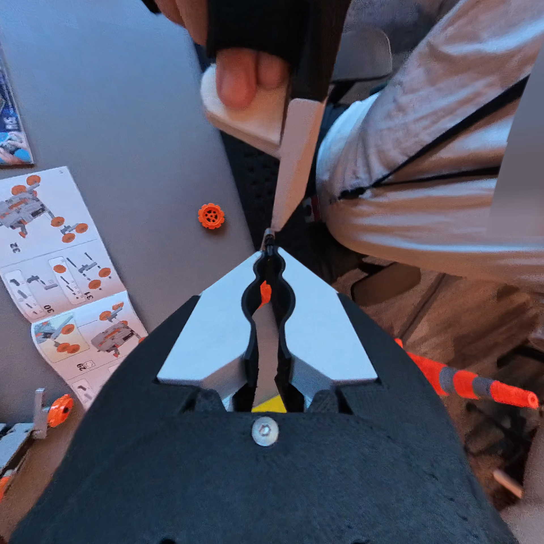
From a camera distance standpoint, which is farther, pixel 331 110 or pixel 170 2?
pixel 331 110

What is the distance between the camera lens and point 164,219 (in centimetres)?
35.3

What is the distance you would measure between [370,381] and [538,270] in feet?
1.112

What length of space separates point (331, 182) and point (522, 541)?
498 millimetres

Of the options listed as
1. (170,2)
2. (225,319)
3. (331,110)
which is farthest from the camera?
(331,110)

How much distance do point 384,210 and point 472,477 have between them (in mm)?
389

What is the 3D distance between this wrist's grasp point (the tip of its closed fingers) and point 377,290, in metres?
0.550

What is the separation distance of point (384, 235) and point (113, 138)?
1.453 feet

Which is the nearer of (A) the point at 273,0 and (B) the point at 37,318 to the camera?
(A) the point at 273,0

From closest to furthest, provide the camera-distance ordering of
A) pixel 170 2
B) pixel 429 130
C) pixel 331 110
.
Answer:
pixel 170 2 → pixel 429 130 → pixel 331 110

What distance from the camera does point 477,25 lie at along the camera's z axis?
23.9cm

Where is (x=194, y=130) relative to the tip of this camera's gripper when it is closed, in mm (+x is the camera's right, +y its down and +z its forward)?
(-118, -202, 197)

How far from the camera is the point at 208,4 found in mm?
90

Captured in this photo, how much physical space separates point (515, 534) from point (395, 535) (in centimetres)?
33.4

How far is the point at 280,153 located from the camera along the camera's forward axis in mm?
114

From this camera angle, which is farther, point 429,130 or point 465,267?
point 465,267

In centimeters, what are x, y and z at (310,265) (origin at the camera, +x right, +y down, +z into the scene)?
(7.2, -1.3, 42.3)

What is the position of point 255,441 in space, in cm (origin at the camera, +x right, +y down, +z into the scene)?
(-0.4, 3.7, 4.9)

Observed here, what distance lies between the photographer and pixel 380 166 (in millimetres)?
358

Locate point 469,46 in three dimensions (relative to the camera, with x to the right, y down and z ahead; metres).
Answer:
(0.214, -0.243, 0.246)

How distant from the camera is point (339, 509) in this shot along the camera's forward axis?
4.0 cm

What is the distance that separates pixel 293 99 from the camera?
9.7cm

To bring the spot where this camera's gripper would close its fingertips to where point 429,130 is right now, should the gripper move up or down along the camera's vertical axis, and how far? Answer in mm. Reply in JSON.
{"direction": "up", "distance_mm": 168}

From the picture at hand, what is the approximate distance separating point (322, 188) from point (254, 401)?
0.456 metres

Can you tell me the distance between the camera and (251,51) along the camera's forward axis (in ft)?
0.319

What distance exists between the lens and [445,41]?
0.263m

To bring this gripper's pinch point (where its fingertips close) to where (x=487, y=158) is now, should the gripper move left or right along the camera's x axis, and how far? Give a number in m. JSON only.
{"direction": "right", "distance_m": 0.243}
